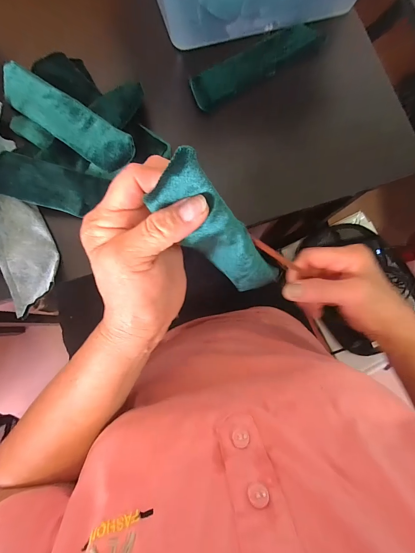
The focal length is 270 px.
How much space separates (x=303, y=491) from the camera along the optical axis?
0.169 meters

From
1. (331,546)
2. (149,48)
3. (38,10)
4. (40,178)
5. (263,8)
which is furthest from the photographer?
(149,48)

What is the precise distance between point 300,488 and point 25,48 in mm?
618

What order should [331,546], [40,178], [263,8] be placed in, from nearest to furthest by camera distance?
[331,546] → [40,178] → [263,8]

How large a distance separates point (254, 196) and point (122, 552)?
489 mm

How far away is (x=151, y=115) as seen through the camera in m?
0.567

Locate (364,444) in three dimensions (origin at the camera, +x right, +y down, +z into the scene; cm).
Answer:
(10.6, 11.3, 18.4)

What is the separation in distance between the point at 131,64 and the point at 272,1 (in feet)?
0.975

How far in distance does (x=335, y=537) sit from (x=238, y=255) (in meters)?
0.181

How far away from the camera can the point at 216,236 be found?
198 millimetres

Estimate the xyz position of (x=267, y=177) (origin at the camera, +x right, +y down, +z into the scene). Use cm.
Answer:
(10.8, -17.7, 48.8)

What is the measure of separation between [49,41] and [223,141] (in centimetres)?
30.5

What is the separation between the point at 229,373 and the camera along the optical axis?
262 millimetres

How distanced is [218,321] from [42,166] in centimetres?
29.3

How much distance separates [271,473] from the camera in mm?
180

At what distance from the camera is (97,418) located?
0.239 m

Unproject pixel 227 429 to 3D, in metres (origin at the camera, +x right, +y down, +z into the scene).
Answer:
(0.015, 0.116, 0.207)

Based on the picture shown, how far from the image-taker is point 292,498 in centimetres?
16.7

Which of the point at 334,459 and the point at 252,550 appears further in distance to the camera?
the point at 334,459

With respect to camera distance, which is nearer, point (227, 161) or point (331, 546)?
point (331, 546)

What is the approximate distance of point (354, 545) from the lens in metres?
0.141

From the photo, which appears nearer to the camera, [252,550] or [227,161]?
[252,550]

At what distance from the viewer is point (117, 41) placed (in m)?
0.478
